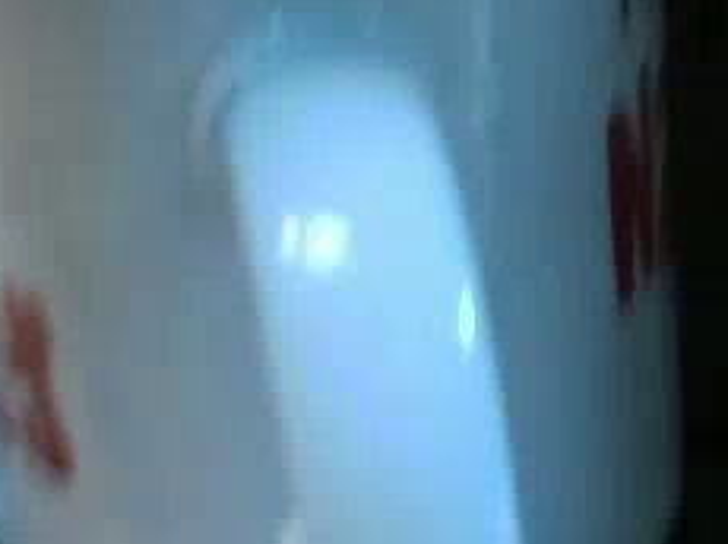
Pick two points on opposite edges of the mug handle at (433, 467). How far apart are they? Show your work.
True size ~ 1.6 cm
Edges: (292, 490), (510, 455)
Apparent size = sqrt((510 - 292)**2 + (490 - 455)**2) = 221 px
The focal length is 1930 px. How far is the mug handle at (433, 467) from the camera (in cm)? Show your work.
Depth = focal length * true size / apparent size = 1930 * 1.6 / 221 = 14.0 cm
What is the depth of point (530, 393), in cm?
19.1
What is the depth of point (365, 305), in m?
0.135
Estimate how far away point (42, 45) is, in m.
0.160
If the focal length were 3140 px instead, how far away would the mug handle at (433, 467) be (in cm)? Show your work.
Depth = focal length * true size / apparent size = 3140 * 1.6 / 221 = 22.7 cm
